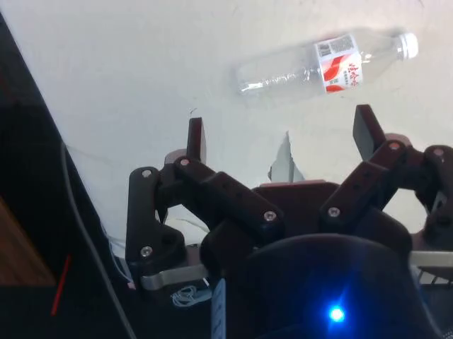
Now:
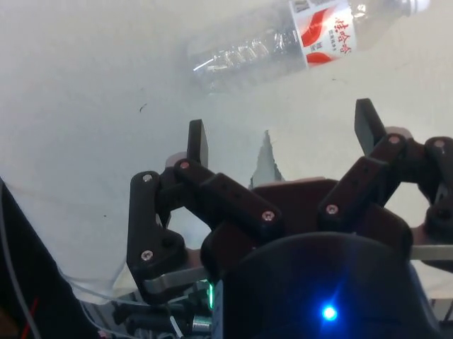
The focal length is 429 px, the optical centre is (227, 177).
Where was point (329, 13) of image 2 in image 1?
[345, 58]
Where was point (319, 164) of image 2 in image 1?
[325, 159]
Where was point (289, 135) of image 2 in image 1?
[304, 136]
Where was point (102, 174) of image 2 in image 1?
[154, 159]
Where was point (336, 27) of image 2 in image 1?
[349, 69]
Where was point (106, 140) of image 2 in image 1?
[161, 133]
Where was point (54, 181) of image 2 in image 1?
[114, 162]
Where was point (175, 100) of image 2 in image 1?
[219, 107]
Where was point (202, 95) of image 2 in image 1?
[240, 104]
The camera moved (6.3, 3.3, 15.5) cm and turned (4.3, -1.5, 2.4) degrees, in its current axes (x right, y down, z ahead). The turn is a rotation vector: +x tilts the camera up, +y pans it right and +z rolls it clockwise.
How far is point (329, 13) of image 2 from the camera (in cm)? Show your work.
Match in image 1: (345, 58)
Lens distortion: small
With the camera's turn undone = (345, 58) rotated by (-4.3, 1.5, -2.4) degrees = (351, 86)
Parallax in y = 86 − 13 = 73 px
Pixels from centre = 86 − 177 = -91 px
Depth = (focal length × move down − pixels from centre × move ahead) ÷ parallax = (429 × 3.3 − (-91) × 15.5) ÷ 73 = (1415.7 − (-1410.5)) ÷ 73 = 2826.2 ÷ 73 = 38.7 cm
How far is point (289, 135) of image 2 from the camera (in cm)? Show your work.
Match in image 1: (304, 136)
Lens distortion: small
With the camera's turn undone = (304, 136) rotated by (-4.3, 1.5, -2.4) degrees = (314, 165)
Parallax in y = 165 − 135 = 30 px
Pixels from centre = 165 − 177 = -12 px
Depth = (focal length × move down − pixels from centre × move ahead) ÷ parallax = (429 × 3.3 − (-12) × 15.5) ÷ 30 = (1415.7 − (-186)) ÷ 30 = 1601.7 ÷ 30 = 53.4 cm
